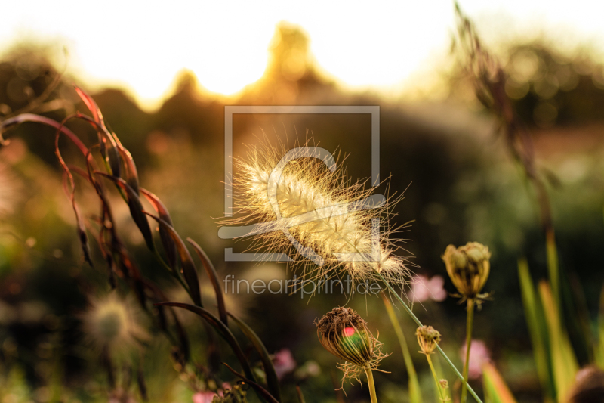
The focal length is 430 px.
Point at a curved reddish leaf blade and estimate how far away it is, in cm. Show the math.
Pixel: (220, 330)
Edge pixels: (159, 302), (254, 378)
Size in the image = √((254 - 159)² + (378 - 302)²) = 122 px
Actual size ≈ 5.8 cm
Distance from the camera = focal length × actual size / size in the image = 430 × 5.8 / 122 = 20.4 cm
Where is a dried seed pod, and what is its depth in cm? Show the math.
Pixel: (349, 341)
Edge pixels: (327, 313), (372, 368)
Size in the image = √((372 - 327)² + (368 - 313)²) = 71 px
Actual size ≈ 3.6 cm
Distance from the camera = focal length × actual size / size in the image = 430 × 3.6 / 71 = 21.8 cm
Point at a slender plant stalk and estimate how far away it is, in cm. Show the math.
Pixel: (553, 266)
Edge pixels: (549, 228), (559, 311)
Size in the image = √((559 - 549)² + (311 - 228)²) = 84 px
Actual size ≈ 7.0 cm
Distance from the camera = focal length × actual size / size in the image = 430 × 7.0 / 84 = 35.8 cm
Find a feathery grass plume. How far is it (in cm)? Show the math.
Pixel: (314, 214)
Edge pixels: (235, 164), (408, 270)
Size in the image = √((408 - 235)² + (270 - 164)²) = 203 px
Actual size ≈ 11.5 cm
Distance from the camera = focal length × actual size / size in the image = 430 × 11.5 / 203 = 24.4 cm
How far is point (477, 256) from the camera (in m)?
0.189
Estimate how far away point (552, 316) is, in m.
0.351
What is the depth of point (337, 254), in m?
0.229
